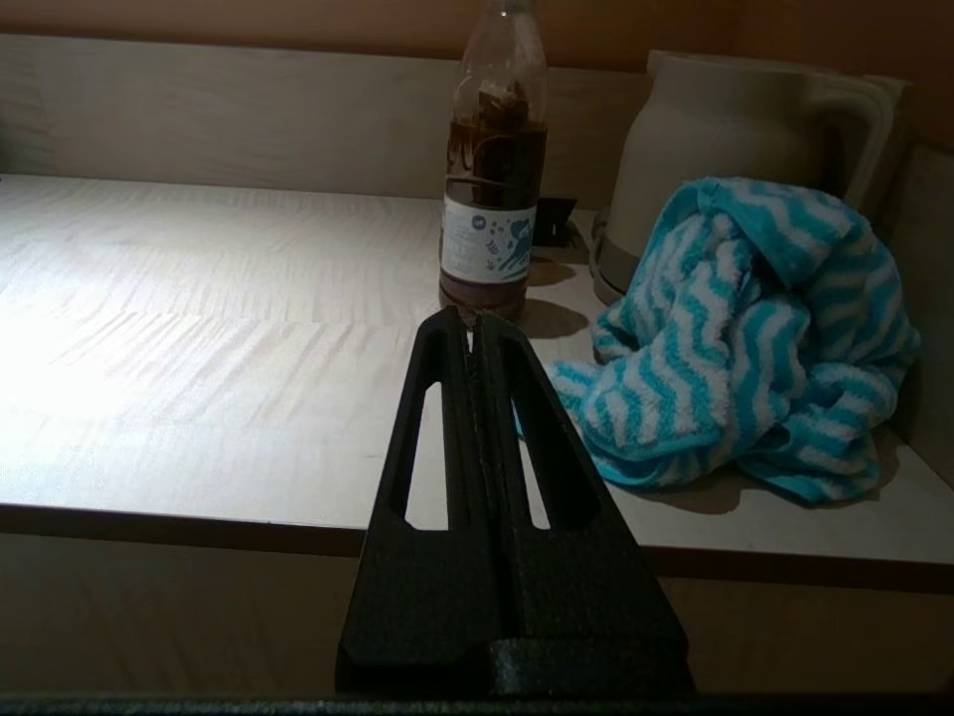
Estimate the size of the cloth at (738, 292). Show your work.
True span: about 16.0 cm
Opposite edges: (723, 464), (749, 180)
Span in pixels = sqrt((749 - 723)^2 + (464 - 180)^2) = 285 px
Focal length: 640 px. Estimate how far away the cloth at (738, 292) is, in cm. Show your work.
Depth = focal length * true span / span in pixels = 640 * 16.0 / 285 = 35.9 cm
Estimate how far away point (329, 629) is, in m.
0.331
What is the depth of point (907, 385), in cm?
38.2
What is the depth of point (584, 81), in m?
0.685
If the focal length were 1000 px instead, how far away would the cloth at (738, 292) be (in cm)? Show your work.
Depth = focal length * true span / span in pixels = 1000 * 16.0 / 285 = 56.1 cm
